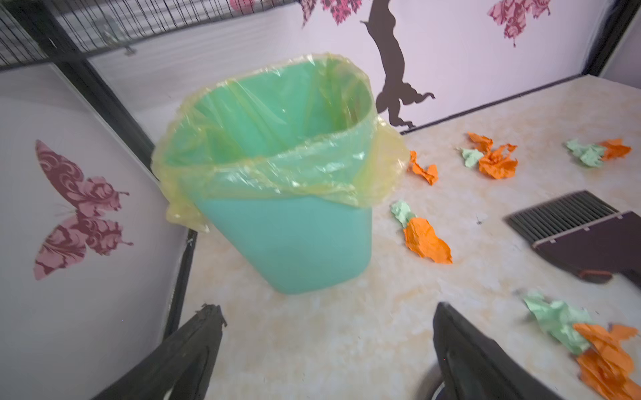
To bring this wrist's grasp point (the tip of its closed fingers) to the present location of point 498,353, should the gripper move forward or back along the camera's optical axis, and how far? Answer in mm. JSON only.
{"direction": "back", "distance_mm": 27}

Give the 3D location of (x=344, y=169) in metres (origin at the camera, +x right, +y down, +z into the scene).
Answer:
(0.017, -0.016, 0.189)

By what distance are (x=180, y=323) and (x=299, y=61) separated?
0.43 metres

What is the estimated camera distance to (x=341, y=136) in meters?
0.17

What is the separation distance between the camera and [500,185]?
0.43 m

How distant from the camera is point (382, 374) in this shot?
0.28m

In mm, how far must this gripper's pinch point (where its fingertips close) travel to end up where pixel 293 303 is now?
294

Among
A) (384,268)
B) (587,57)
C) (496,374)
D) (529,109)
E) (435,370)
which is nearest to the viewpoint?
(496,374)

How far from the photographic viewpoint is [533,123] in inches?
21.01

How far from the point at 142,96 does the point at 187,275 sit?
34.3 cm

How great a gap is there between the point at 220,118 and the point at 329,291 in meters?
0.29

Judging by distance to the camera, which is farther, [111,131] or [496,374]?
[111,131]

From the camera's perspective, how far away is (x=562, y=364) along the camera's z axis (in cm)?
25.5

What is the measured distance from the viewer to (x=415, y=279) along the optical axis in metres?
0.35

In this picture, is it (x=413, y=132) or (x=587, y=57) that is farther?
(x=587, y=57)

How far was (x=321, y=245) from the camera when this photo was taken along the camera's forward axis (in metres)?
0.26

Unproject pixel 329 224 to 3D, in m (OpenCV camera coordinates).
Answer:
(0.006, 0.034, 0.238)

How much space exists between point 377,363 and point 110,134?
58.4cm

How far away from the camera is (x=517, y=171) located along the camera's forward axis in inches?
17.67

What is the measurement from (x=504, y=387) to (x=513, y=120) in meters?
0.69

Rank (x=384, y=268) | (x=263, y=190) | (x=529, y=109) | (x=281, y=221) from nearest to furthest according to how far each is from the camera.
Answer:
(x=263, y=190) → (x=281, y=221) → (x=384, y=268) → (x=529, y=109)

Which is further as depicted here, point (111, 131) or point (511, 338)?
point (111, 131)

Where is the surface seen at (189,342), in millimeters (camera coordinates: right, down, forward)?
(-45, 48, 75)

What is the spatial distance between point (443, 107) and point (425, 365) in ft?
1.96

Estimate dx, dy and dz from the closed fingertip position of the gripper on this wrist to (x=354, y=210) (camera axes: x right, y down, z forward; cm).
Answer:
(3.3, -3.1, 14.1)

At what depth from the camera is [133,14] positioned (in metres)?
0.35

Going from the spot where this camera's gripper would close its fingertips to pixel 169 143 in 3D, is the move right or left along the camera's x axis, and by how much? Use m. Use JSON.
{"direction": "left", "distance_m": 0.154}
